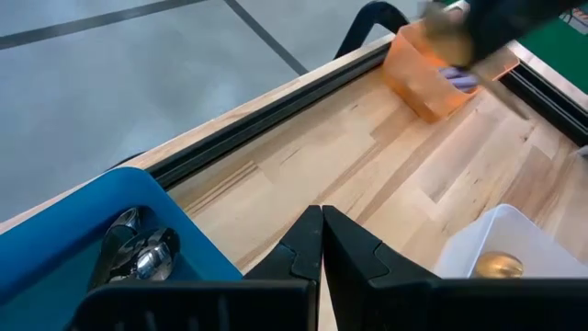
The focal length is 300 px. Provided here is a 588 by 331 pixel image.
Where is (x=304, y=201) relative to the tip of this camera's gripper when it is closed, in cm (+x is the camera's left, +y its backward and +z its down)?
(0.2, -18.8, 1.4)

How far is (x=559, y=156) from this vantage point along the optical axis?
0.462 metres

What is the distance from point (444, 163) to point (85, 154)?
1246 mm

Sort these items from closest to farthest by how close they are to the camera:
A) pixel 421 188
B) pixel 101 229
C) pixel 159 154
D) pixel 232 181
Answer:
pixel 101 229
pixel 159 154
pixel 232 181
pixel 421 188

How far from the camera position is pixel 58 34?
53.74 inches

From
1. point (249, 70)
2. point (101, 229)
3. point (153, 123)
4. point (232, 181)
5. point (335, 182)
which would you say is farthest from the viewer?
point (249, 70)

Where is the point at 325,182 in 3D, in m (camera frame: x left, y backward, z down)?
(-0.031, -0.316, 0.015)

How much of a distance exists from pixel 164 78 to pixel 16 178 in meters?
0.697

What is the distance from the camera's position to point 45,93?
1.205m

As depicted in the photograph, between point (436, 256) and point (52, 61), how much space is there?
1657 mm

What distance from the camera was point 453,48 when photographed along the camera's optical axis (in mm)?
189

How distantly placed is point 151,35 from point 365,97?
5.006 ft

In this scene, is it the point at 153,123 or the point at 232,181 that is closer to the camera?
the point at 232,181

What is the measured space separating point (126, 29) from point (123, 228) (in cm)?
165.0

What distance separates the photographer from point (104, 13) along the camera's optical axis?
4.960 ft

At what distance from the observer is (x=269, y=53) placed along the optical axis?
171.2 cm

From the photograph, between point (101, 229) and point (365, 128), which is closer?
point (101, 229)

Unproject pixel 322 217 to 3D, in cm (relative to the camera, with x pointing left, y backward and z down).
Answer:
(-0.8, -9.2, 1.5)

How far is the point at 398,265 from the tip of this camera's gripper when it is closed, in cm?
4.8

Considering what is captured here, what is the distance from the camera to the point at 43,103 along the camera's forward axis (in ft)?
3.879

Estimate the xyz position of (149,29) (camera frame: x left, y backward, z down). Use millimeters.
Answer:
(767, -1542, -723)

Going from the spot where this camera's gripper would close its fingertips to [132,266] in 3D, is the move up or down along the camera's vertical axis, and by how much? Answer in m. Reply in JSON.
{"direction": "down", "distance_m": 0.047}

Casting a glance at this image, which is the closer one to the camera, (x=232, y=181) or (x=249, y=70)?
(x=232, y=181)

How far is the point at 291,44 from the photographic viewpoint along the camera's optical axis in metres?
1.809

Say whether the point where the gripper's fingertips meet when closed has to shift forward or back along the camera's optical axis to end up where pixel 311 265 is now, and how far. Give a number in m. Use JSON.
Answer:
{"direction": "back", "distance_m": 0.046}

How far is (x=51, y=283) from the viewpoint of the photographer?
0.674 ft

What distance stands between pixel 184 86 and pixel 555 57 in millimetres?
1577
